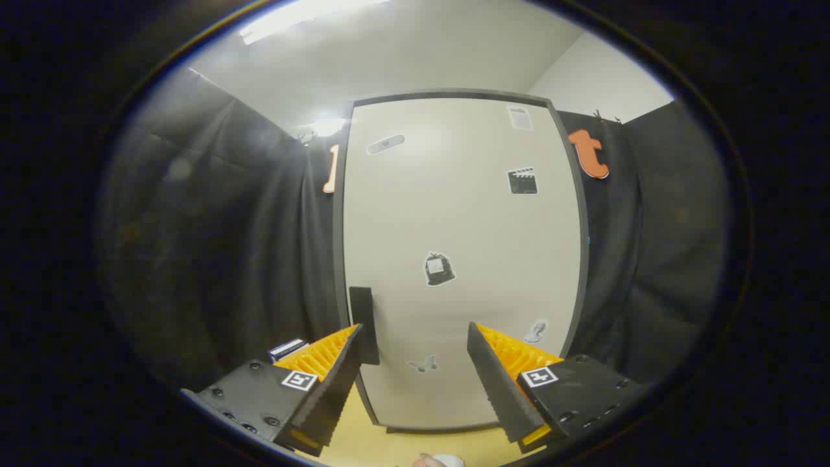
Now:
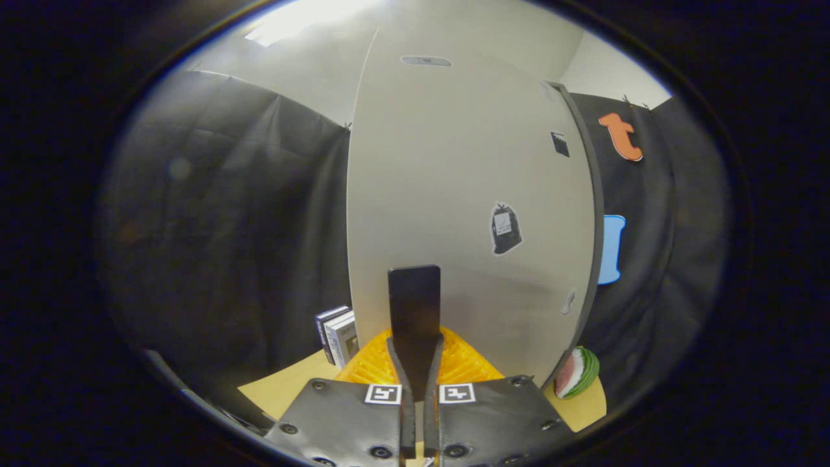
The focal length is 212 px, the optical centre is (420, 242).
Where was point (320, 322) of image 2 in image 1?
[275, 357]
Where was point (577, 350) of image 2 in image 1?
hidden
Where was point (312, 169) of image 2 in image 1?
[260, 187]
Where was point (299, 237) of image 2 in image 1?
[246, 261]
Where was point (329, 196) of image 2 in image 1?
[275, 216]
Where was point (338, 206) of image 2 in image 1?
[284, 228]
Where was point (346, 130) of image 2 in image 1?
[298, 142]
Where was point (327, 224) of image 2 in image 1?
[274, 247]
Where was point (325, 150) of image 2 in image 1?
[273, 164]
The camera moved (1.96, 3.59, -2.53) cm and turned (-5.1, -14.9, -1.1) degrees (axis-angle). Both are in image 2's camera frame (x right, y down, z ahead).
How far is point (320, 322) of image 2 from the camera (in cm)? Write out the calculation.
Same point in image 1: (275, 357)
Lens distortion: too large to triangulate
Depth by eye ≈ 62.2 cm
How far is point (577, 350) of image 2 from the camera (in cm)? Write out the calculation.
Same point in image 1: hidden, so can't triangulate
Depth by eye ≈ 48.5 cm
